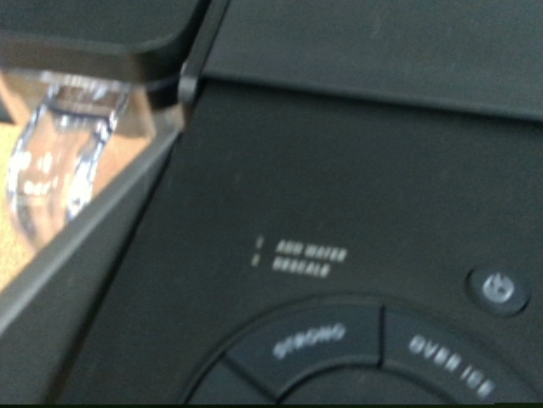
<question>How far is the surface at (159, 145) from the surface at (503, 63)?
(A) 11 centimetres
(B) 64 centimetres
(C) 19 centimetres
(D) 35 centimetres</question>
<answer>A</answer>
<question>How far away does the surface at (209, 297) sit from the point where this was shot?
(A) 19 centimetres
(B) 7 centimetres
(C) 4 centimetres
(D) 11 centimetres</question>
<answer>D</answer>
<question>Not the pixel distance, the real one: how far is the surface at (444, 319) from the surface at (18, 199)?
(A) 9 centimetres
(B) 14 centimetres</question>
<answer>B</answer>
<question>does the camera sit more than 6 centimetres from the surface at (242, 346)
(A) No
(B) Yes</question>
<answer>B</answer>
